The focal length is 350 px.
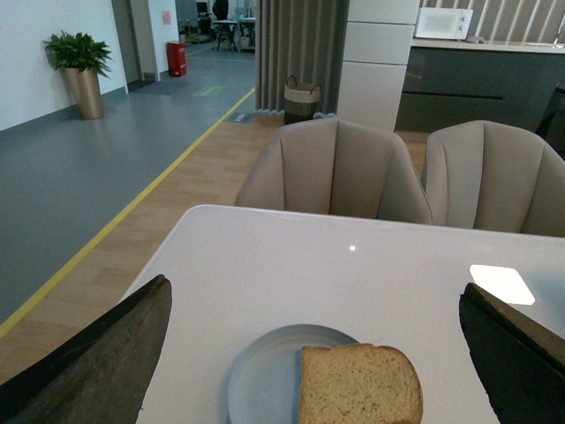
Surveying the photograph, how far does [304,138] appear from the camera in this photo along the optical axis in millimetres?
865

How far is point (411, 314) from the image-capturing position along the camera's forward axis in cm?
56.8

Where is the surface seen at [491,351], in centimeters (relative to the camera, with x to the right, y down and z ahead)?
(5.1, 3.3, 8.5)

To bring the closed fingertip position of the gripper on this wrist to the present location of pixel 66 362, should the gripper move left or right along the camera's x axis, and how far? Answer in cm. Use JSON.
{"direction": "left", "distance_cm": 4.9}

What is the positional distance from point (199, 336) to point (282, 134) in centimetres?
53.1

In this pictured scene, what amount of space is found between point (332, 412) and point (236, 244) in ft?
1.38

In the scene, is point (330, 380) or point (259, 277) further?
point (259, 277)

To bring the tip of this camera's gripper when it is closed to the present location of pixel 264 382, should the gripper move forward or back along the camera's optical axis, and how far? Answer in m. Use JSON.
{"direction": "forward", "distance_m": 0.343}

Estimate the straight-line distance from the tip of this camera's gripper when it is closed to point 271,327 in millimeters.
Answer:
459

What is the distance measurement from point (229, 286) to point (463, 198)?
63.6 centimetres

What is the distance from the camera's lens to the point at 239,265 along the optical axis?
0.68m

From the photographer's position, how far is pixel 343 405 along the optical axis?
0.39 m

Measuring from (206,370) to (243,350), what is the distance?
57 mm

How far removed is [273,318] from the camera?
0.55 metres

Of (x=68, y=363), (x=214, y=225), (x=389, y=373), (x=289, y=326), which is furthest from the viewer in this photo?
(x=214, y=225)

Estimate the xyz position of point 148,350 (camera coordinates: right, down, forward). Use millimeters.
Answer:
(-33, 33, 86)

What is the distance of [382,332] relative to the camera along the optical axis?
1.744 feet

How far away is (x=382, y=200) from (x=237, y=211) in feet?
1.20

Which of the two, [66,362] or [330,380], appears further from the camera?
[330,380]

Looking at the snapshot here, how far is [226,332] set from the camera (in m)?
0.53

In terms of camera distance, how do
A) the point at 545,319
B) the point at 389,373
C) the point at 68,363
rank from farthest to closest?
the point at 545,319
the point at 389,373
the point at 68,363

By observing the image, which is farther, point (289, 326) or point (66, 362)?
point (289, 326)

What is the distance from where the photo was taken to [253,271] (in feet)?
2.17

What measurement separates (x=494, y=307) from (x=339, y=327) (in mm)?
477

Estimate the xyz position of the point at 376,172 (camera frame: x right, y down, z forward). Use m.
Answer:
(0.232, -0.108, 0.863)

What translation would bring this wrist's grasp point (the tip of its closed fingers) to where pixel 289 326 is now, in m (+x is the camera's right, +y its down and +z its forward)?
(0.001, 0.132, 0.391)

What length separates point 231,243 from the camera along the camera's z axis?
2.464 feet
